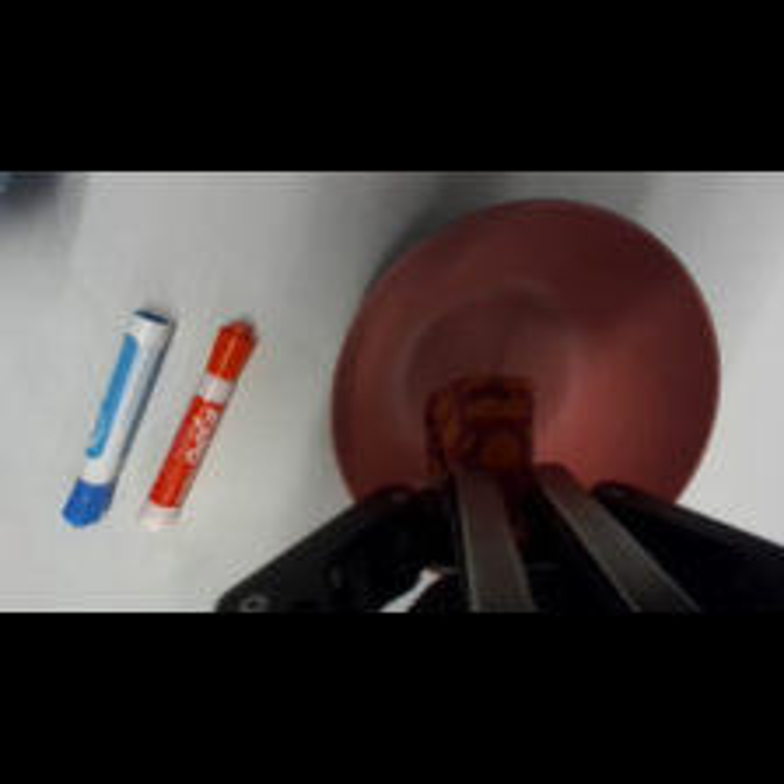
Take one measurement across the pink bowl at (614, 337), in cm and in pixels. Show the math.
Physical span ≈ 17.4 cm
Opposite edges: (344, 351), (715, 351)
Apparent span = 715 - 344 = 371 px
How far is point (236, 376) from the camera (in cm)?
22.1
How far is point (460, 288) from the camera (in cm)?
22.6
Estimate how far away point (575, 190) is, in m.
0.227
